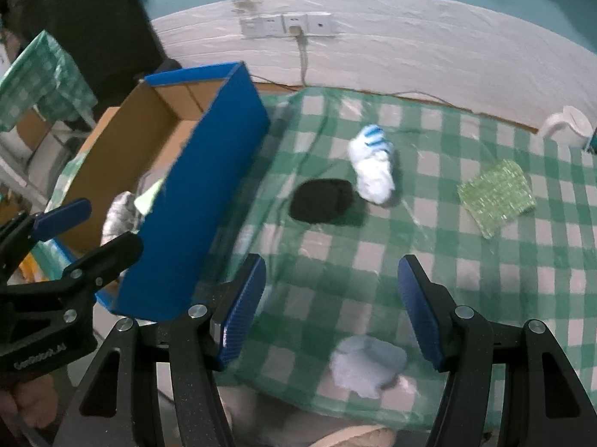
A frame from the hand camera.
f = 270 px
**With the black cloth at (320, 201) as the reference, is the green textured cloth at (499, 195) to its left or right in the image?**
right

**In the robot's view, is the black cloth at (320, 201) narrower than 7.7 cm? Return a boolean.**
true

